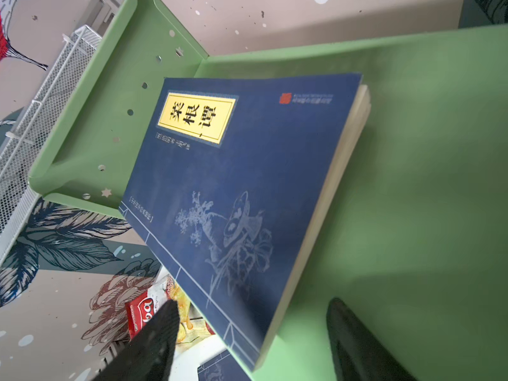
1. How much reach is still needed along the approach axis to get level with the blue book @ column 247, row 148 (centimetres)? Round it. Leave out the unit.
6
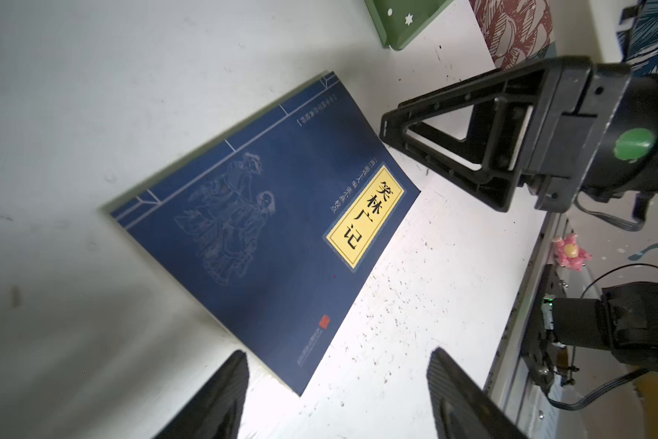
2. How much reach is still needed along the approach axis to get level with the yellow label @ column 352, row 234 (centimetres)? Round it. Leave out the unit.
10
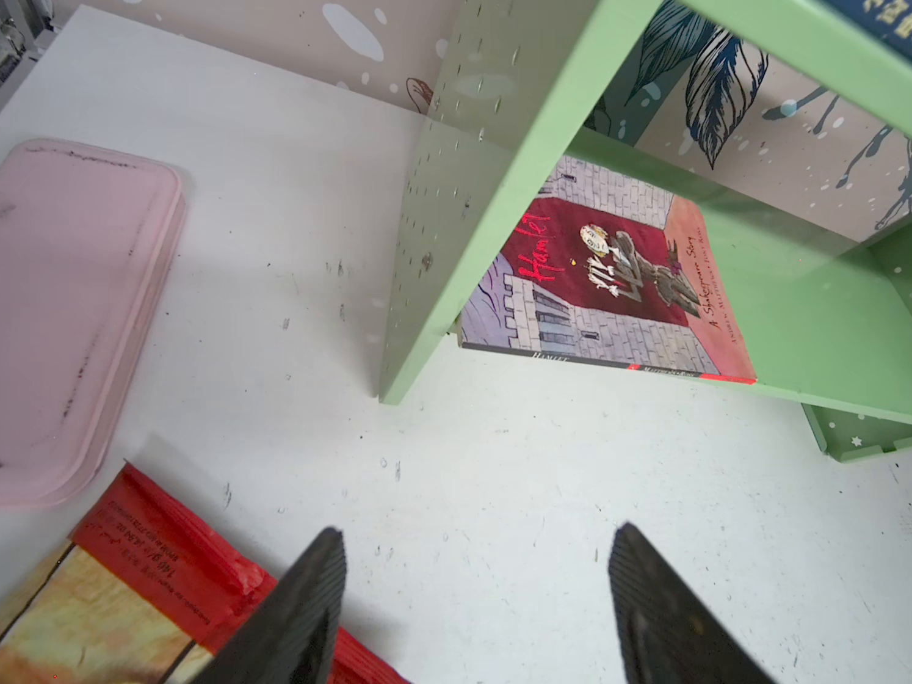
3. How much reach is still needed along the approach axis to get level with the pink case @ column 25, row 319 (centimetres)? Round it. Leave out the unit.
12
